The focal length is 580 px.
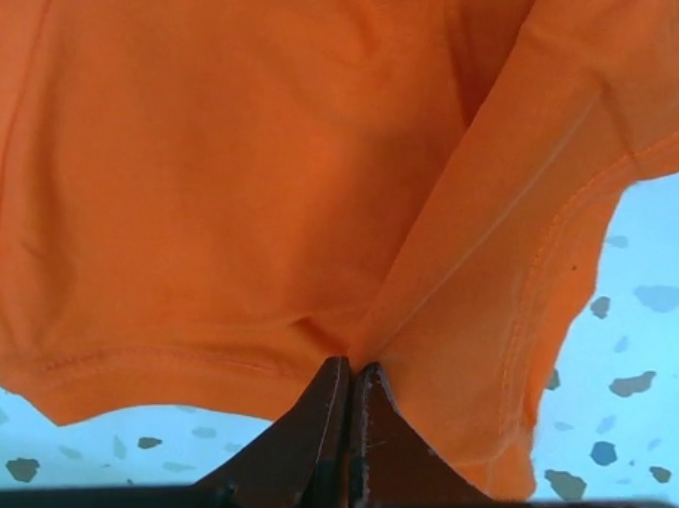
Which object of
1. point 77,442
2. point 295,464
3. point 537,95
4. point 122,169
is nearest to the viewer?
point 295,464

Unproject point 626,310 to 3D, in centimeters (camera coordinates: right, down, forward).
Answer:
(11.4, 2.2, 22.1)

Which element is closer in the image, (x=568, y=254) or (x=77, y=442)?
(x=568, y=254)

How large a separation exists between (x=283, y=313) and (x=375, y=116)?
3.28 inches

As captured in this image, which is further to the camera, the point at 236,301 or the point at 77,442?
the point at 77,442

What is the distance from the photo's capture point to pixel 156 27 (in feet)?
0.61

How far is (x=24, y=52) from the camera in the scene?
0.19 m

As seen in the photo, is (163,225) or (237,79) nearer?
(237,79)

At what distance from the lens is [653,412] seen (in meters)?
0.24

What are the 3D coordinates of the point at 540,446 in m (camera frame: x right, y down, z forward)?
(0.092, 0.089, 0.256)

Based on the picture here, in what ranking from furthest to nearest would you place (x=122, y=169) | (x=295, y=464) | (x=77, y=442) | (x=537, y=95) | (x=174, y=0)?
1. (x=77, y=442)
2. (x=122, y=169)
3. (x=174, y=0)
4. (x=537, y=95)
5. (x=295, y=464)

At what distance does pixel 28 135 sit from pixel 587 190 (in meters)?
0.19

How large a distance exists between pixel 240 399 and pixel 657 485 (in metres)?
0.20

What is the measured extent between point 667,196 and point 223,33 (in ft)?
0.53

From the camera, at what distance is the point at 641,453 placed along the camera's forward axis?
25.2 centimetres

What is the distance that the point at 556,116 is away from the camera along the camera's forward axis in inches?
6.30

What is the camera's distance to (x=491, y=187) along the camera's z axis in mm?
156

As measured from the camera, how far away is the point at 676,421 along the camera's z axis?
242mm

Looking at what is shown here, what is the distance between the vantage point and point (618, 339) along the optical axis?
0.23 m

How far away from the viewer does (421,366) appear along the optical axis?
169 mm

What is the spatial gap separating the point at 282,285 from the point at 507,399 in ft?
0.31

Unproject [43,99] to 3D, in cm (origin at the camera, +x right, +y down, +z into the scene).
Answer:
(-9.7, -5.1, 20.0)

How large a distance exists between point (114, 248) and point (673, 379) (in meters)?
0.23
